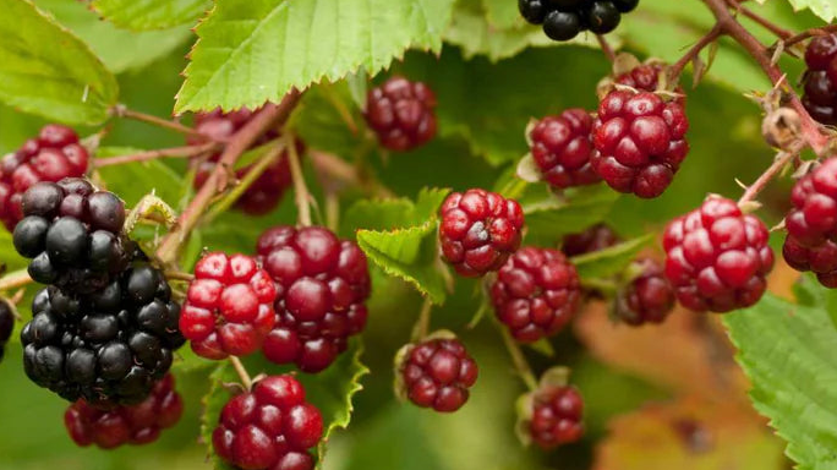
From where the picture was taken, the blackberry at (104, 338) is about 0.212 m away.
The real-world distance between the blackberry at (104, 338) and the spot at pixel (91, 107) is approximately 0.037 m.
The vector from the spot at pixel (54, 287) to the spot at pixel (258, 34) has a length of 0.036 m.
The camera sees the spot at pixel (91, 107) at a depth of 0.239 m.
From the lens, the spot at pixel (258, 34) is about 0.224 m away.
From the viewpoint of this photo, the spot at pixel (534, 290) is 0.229 m away.
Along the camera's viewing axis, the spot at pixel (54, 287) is 0.212 m out.
